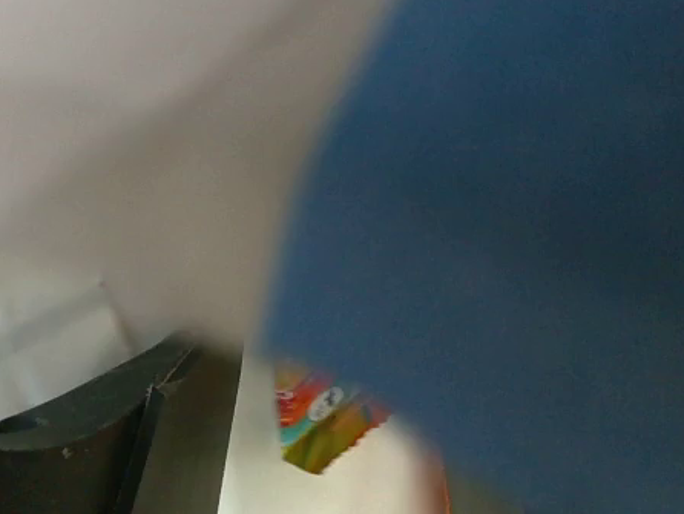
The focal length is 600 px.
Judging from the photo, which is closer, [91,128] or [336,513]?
[91,128]

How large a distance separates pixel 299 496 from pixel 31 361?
88 mm

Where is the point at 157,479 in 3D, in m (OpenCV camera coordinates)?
(-0.026, 0.031, 0.084)

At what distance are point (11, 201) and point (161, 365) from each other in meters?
0.043

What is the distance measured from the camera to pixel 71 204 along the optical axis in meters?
0.118

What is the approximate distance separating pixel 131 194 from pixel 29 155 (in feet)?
0.069

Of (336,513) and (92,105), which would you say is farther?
(336,513)

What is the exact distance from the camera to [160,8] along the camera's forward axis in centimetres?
12.8

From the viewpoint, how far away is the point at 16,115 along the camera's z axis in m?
0.109

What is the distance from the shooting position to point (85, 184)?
4.70 inches

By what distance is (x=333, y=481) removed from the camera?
18.1 centimetres

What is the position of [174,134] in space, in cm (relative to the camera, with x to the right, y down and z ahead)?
(-3.7, -2.7, 13.2)

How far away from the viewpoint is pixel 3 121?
0.353 ft

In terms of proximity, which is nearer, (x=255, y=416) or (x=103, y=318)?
(x=103, y=318)

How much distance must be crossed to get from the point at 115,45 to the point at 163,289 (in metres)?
0.052

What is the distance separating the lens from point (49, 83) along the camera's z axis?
0.113 metres

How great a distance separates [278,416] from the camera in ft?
0.522

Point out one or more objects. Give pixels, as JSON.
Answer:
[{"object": "orange-yellow packet", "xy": [327, 421]}]
